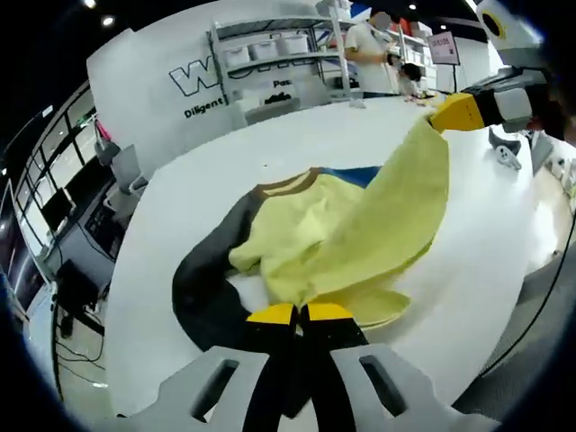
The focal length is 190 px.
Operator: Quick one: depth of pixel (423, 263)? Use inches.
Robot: 7.9
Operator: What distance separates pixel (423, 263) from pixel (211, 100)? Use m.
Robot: 2.693
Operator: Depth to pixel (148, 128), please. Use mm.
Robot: 1717
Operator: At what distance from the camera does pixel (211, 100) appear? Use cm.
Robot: 200.1
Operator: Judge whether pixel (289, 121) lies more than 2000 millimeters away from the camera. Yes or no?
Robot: no
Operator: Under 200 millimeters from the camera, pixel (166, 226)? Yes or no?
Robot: no
